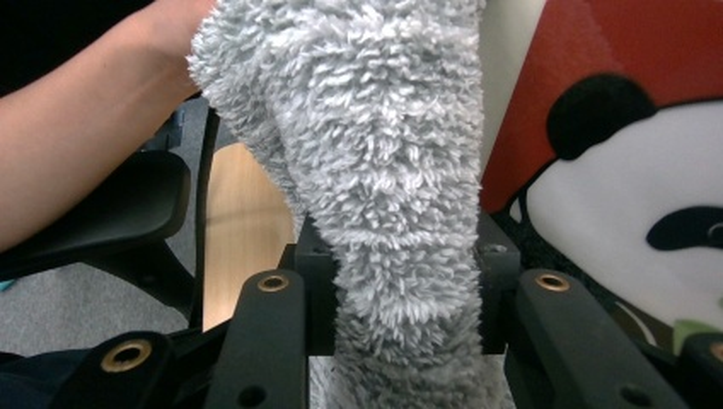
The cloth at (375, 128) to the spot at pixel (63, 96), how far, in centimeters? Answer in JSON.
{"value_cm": 24.9}

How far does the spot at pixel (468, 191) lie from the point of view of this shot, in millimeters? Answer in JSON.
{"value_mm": 74}

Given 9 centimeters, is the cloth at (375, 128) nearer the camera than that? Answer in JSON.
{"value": true}

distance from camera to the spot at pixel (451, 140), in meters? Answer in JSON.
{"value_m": 0.072}

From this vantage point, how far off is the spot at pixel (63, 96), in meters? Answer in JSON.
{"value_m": 0.226}

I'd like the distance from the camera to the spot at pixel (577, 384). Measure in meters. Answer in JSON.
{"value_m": 0.050}

